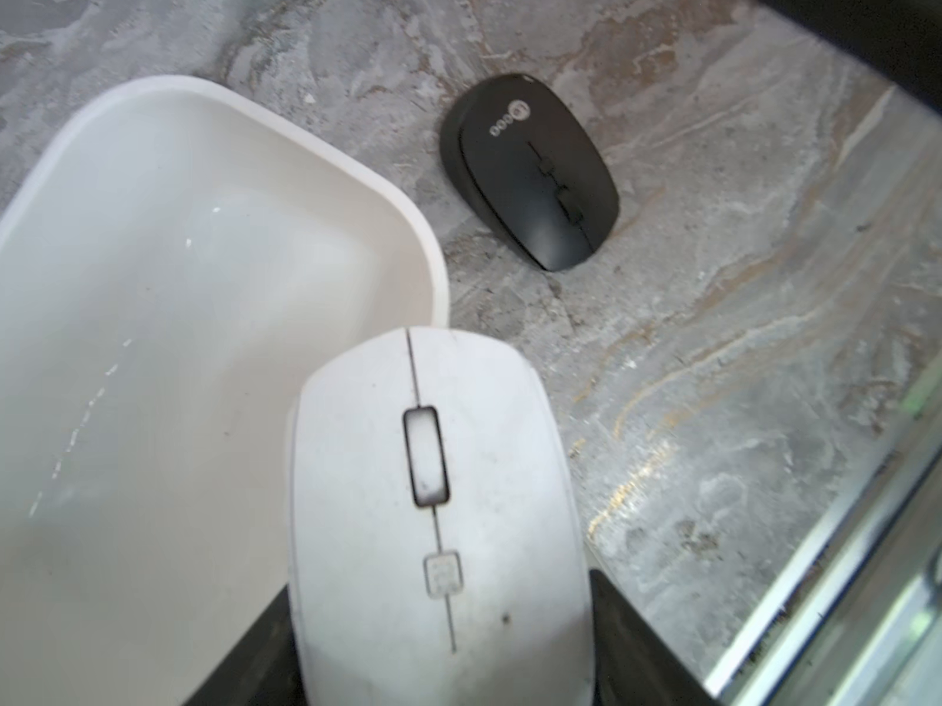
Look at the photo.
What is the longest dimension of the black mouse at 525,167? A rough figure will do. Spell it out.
nine centimetres
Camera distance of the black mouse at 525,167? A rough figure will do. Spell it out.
eighteen centimetres
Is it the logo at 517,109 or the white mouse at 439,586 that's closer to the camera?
the white mouse
